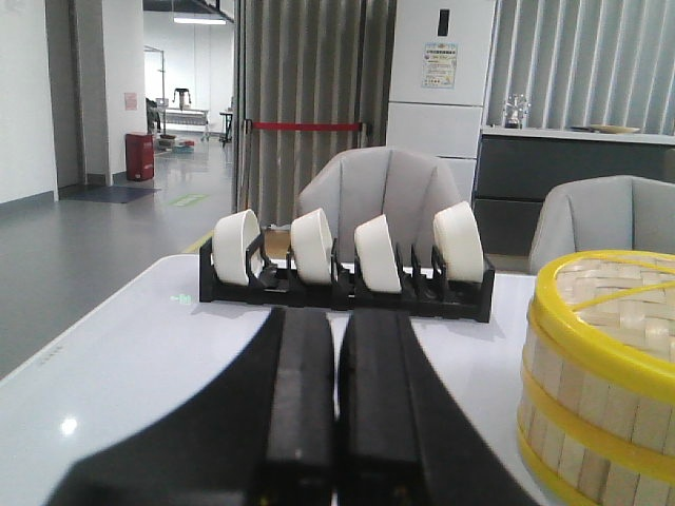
**Find the depth of the point at (300,295). Give it in inches. No need to be exact. Number only.**
28

**From the point at (448,322), how far is the point at (300,295) in inches? No need to be exact. Number only.**
8

**For this photo, is the point at (327,456) or the point at (422,333) closer to the camera?**
point at (327,456)

**Find the depth of the point at (448,322). Give it in inches. No need to be exact. Number only.**
28

**Can you measure the point at (422,333) to the point at (443,219) in inches? No need to be exact. Number only.**
6

**which one closer to camera, the point at (446,258) or the point at (275,393)?**
point at (275,393)

**Report the depth value at the point at (443,219). Give it in inches. No need to be exact. Number only.**
29

**What is the true 3D distance from the point at (275,393) to the point at (446,258) in inches? No need to be exact. Number only.**
26

